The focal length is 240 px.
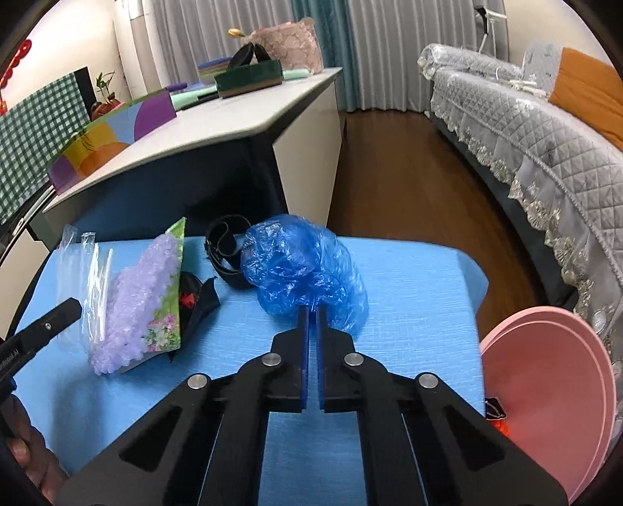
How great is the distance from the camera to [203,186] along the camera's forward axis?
0.579 ft

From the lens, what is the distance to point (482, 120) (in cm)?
57.0

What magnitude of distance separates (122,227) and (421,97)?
2059 millimetres

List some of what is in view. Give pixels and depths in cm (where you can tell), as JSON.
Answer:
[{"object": "colourful box", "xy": [113, 143]}, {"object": "white desk", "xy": [218, 124], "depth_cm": 17.5}, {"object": "grey quilted sofa", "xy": [525, 136]}]

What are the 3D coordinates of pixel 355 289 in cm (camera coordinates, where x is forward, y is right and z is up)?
(14.0, 2.6, -2.0)

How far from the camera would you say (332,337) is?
0.095m

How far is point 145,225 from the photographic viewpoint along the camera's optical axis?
22.2 centimetres

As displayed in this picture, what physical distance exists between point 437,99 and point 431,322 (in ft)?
4.503

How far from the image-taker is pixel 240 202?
18.5 centimetres

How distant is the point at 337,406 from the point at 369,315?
8.7 centimetres

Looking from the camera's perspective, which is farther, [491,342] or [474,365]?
[491,342]

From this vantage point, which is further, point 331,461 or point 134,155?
point 134,155

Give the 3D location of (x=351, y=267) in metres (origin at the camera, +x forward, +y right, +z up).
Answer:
(0.147, 0.025, -0.007)

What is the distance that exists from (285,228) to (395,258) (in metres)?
0.088

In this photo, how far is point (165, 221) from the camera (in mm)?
212

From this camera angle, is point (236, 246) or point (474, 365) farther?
point (236, 246)

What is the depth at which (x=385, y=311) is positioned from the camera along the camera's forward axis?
14.6 cm

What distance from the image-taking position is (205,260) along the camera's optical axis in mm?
196
